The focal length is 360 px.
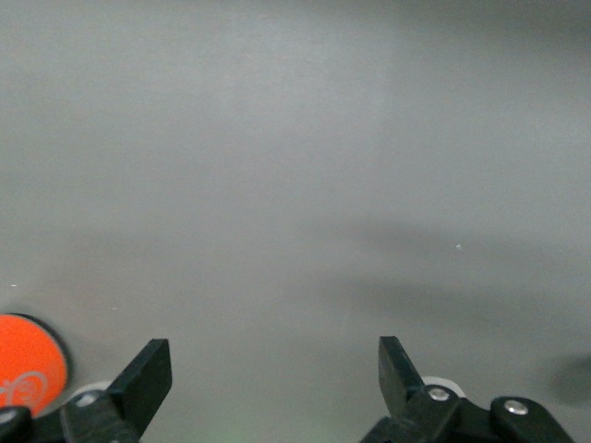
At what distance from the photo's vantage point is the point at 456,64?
1.444 feet

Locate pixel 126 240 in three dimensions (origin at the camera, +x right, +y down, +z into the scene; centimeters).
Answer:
(-26.9, 2.3, 55.6)

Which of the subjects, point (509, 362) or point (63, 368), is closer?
point (509, 362)

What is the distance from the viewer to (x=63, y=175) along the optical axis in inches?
21.38

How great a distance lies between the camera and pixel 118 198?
54.1cm

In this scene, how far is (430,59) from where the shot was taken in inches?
17.43

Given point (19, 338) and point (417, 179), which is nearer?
point (417, 179)

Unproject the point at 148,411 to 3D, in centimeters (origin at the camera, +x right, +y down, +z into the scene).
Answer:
(-5.4, 6.6, 12.7)

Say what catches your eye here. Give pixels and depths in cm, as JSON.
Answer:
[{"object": "orange cylinder", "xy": [29, 355], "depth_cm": 55.9}]

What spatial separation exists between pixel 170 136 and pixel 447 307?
46.8 centimetres

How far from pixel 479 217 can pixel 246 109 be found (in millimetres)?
348

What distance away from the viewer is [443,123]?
1.504 feet

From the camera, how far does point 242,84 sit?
0.478 m

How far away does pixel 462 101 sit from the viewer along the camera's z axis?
0.450 metres

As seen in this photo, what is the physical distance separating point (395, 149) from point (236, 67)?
23.7cm

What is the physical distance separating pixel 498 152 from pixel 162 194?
46.7cm

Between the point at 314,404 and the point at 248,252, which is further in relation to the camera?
the point at 314,404

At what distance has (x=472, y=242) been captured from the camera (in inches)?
19.30
